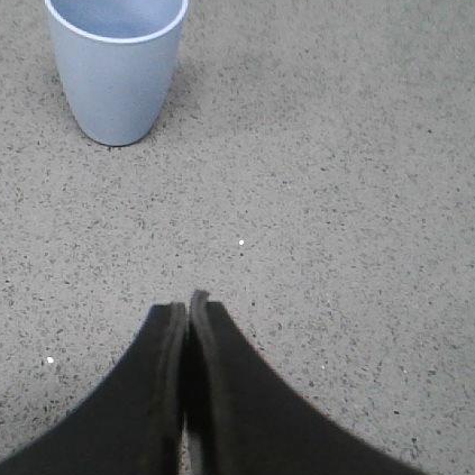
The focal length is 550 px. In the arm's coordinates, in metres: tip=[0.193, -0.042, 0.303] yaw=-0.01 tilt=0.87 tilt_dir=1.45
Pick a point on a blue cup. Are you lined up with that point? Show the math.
Blue cup: pixel (116, 17)
Going straight down, the gripper lands at: (122, 459)
Error right in the picture ≈ -0.025 m
Error up in the picture ≈ 0.253 m
Picture right, in the arm's axes = (cos(yaw), sin(yaw)) = (cos(-0.01), sin(-0.01)) = (1.000, -0.010)
Picture up, in the arm's axes = (-sin(yaw), cos(yaw)) = (0.010, 1.000)
Move = error right × picture right + error up × picture up = -0.025 × (1.000, -0.010) + 0.253 × (0.010, 1.000) = (-0.022, 0.253) m
Goal = tip + move = (0.193, -0.042) + (-0.022, 0.253) = (0.171, 0.211) m
Distance to move = √((-0.022)² + 0.253²) = 0.254 m
Lined up (within 0.02 m)? 0.254 ≥ 0.02, so no
